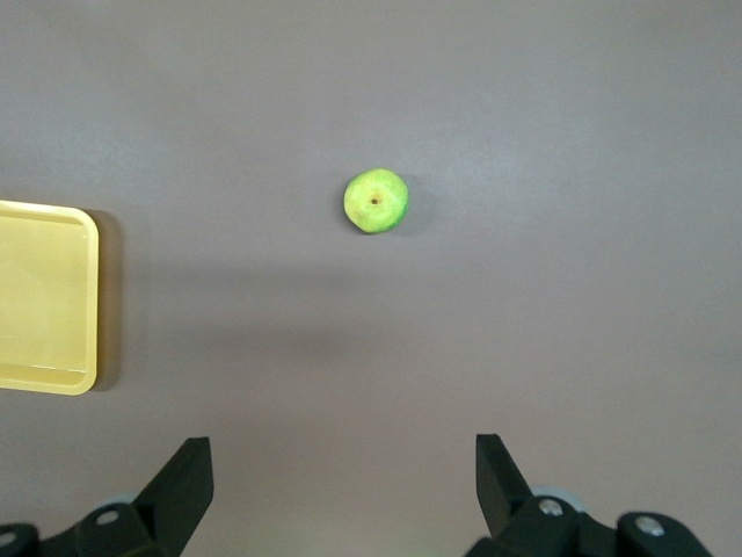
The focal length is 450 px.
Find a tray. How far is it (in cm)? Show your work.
Location: (48, 243)
Edges: (49, 205), (49, 391)
Size in the image = 391 - 205 = 186 px
Physical size: about 26.1 cm
Depth = focal length * physical size / size in the image = 450 * 26.1 / 186 = 63.1 cm
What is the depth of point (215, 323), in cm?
63.8
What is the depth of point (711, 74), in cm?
56.8
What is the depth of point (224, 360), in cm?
64.5
